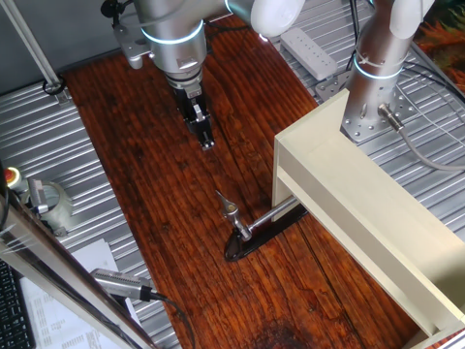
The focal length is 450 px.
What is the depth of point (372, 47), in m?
1.041
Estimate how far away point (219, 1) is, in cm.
68.3
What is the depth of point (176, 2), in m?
0.650
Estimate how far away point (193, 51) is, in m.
0.745
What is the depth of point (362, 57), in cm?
108.7
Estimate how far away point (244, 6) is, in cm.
65.5
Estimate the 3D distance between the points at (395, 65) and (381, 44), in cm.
8.5
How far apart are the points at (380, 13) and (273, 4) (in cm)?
41.4
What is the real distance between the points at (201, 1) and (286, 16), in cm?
13.1
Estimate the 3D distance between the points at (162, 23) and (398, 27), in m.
0.533
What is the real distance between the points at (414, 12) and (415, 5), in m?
0.020
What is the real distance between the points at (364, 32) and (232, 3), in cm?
47.0
